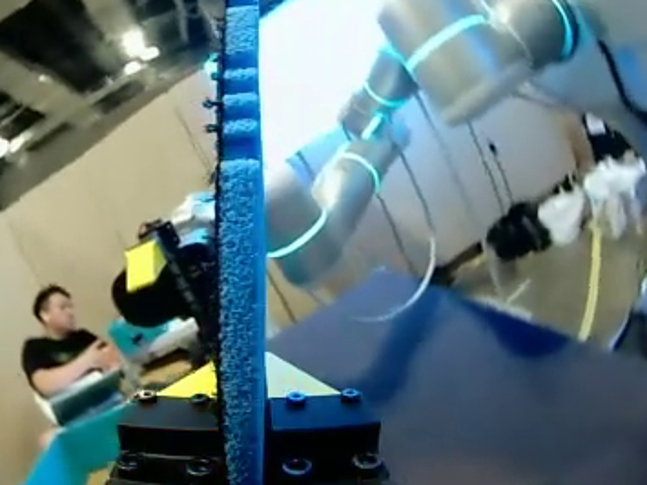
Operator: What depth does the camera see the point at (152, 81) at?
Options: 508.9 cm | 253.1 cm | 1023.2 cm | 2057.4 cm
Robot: 508.9 cm
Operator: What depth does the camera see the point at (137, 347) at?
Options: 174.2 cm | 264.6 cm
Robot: 174.2 cm
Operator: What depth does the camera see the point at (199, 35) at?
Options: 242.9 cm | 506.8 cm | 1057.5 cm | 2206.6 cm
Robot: 506.8 cm
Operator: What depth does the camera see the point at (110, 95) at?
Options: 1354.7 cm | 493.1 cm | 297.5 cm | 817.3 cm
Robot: 493.1 cm
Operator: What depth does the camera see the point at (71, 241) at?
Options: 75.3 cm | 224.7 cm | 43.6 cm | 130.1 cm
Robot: 224.7 cm
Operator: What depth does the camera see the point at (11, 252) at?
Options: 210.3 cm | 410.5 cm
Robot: 210.3 cm
